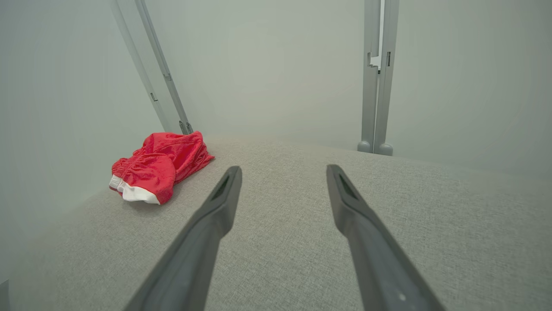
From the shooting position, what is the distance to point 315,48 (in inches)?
25.45

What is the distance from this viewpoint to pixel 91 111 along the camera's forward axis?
743 mm

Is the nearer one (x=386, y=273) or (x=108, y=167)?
(x=386, y=273)

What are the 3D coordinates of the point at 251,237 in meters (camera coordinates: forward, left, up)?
(0.260, 0.030, -0.101)

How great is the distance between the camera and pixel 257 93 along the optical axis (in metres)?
0.859

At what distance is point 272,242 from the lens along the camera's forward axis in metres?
0.248

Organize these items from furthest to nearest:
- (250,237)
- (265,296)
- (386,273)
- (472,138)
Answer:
(472,138) > (250,237) > (265,296) > (386,273)

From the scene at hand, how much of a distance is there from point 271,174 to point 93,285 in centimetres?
27.9

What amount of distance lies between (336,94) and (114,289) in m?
0.678

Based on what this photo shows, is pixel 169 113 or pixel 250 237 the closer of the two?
pixel 250 237

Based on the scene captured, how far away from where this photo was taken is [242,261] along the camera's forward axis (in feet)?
0.768

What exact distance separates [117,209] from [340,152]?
0.426 m

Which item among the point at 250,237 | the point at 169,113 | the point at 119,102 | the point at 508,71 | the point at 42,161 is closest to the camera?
the point at 250,237

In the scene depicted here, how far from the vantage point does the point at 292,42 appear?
0.679 meters

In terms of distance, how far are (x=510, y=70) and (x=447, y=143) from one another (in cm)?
20.5

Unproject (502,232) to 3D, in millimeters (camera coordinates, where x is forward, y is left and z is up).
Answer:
(208, -235, -80)

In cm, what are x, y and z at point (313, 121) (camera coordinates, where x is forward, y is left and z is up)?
(77.0, -13.8, 12.1)

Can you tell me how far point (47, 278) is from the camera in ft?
0.910

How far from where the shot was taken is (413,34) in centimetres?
49.5

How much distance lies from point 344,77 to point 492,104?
35.6 centimetres

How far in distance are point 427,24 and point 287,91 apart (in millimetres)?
434

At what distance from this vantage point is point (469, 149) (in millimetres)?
533

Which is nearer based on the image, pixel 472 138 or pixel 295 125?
pixel 472 138
